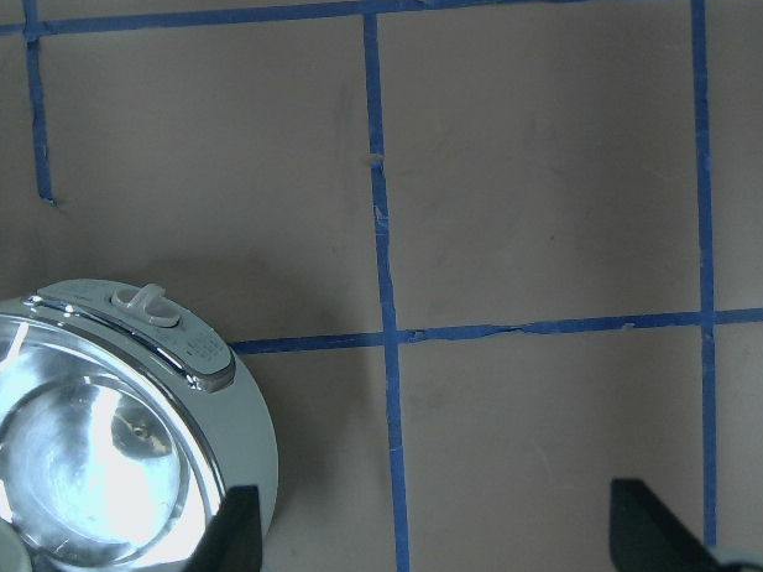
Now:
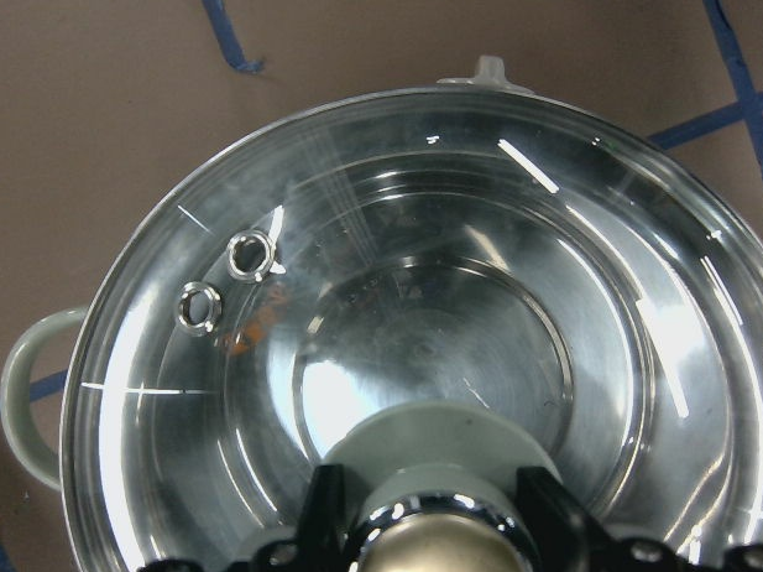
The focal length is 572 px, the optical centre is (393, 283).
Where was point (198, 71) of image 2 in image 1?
[17, 194]
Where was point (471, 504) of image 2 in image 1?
out of view
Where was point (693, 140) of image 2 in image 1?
[343, 349]
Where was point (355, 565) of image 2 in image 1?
out of view
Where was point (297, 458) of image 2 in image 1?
out of view
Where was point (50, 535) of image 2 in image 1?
out of view
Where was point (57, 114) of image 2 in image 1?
out of view
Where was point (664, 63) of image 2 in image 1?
[338, 292]
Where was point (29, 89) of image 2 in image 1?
out of view
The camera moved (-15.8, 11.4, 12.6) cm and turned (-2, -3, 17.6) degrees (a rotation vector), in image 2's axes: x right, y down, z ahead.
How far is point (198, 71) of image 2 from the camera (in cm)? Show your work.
Match in image 1: (17, 194)
Lens distortion: small
Without the rotation = (17, 194) rotated by (2, 3, -17.6) degrees = (45, 287)
Disparity in y = 287 - 71 = 216 px
Pixels from centre = 287 - 283 = 4 px
Depth = (focal length * move down - pixels from centre * move ahead) / disparity = (572 * 11.4 - 4 * 12.6) / 216 = (6520.8 - 50.4) / 216 = 6470.4 / 216 = 30.0 cm
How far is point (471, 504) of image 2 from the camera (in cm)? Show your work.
Match in image 1: out of view, so can't triangulate
Depth by eye ~ 12.9 cm
